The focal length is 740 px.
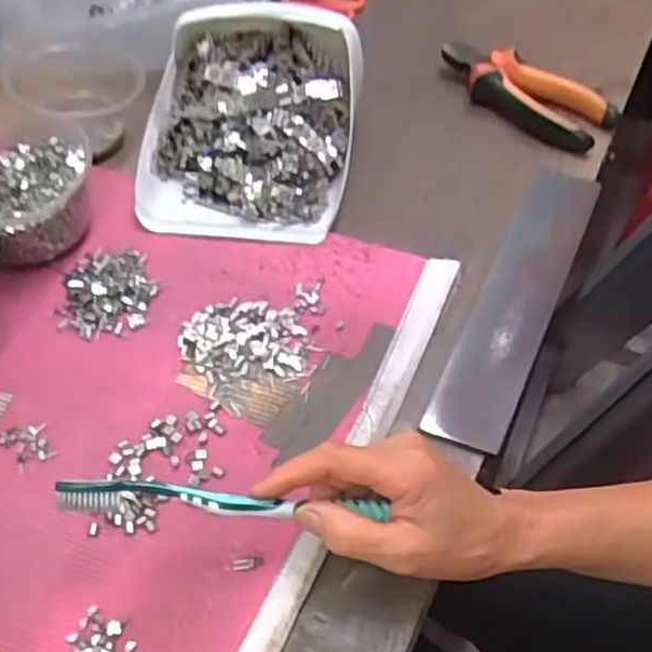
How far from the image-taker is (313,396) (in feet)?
1.507

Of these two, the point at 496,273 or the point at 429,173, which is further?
the point at 429,173

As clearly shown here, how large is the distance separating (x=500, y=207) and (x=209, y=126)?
0.222 metres

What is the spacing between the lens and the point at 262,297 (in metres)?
0.508

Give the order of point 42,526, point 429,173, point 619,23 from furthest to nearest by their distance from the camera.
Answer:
point 619,23 > point 429,173 > point 42,526

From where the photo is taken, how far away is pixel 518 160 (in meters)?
0.598

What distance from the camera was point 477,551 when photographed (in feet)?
1.189

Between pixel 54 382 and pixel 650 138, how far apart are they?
49.66 inches

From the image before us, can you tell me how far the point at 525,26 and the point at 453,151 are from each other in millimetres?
203

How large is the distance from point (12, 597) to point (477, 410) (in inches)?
11.59

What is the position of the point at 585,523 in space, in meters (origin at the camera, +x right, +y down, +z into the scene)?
(0.133, 0.103, 0.379)

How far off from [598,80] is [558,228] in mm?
188

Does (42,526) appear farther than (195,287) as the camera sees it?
No

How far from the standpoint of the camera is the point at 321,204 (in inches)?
21.78

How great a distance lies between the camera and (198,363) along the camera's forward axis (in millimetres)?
477

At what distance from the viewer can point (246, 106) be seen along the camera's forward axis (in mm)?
570

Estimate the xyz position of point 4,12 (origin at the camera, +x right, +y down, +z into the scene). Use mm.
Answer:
(-280, -265, 665)

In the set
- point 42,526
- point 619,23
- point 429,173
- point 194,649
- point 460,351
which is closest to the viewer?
point 194,649

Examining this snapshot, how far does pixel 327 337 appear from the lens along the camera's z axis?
1.594ft

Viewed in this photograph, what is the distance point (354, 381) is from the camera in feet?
1.537

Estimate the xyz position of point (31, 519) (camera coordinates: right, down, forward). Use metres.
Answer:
(-0.174, 0.114, 0.409)

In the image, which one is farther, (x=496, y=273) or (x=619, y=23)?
(x=619, y=23)

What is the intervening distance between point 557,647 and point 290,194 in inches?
15.56
